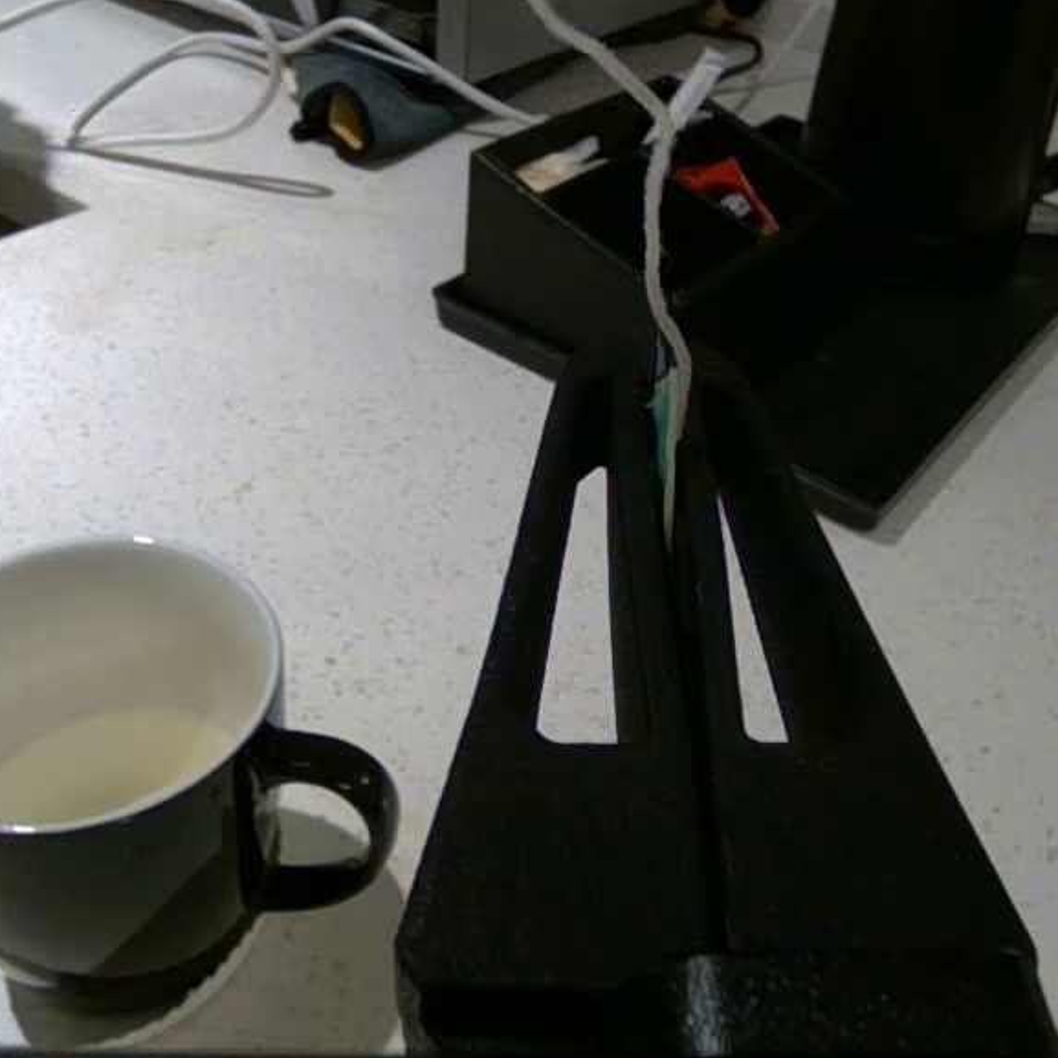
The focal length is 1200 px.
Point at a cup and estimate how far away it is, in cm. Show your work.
Position in the image: (83, 752)
Opposite edges: (2, 564), (227, 953)
Size in pixels = √((227 - 2)² + (953 - 564)²) = 449 px
Real size ≈ 11.1 cm
Depth = focal length · real size / size in pixels = 1200 · 11.1 / 449 = 29.7 cm
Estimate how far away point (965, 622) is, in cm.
44.5
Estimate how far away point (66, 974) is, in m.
0.274
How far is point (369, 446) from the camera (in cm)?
50.2
